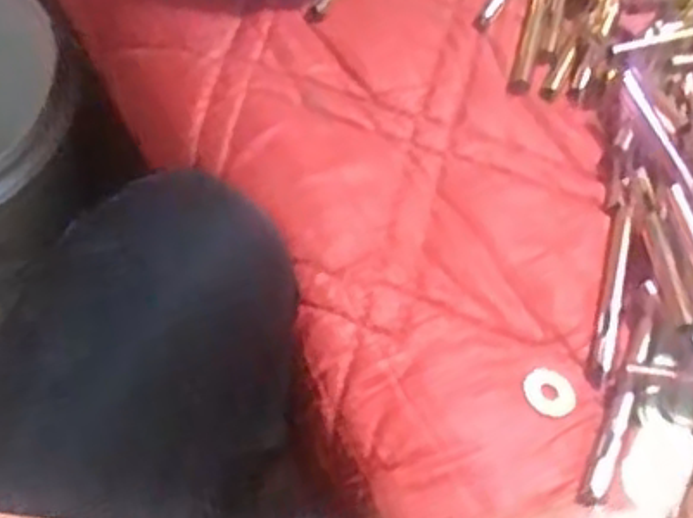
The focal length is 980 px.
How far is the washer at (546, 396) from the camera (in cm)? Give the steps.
Edges: (522, 392), (575, 392)
True span ≈ 2.2 cm
Apparent span = 575 - 522 = 53 px
Depth = focal length * true span / apparent span = 980 * 2.2 / 53 = 40.7 cm
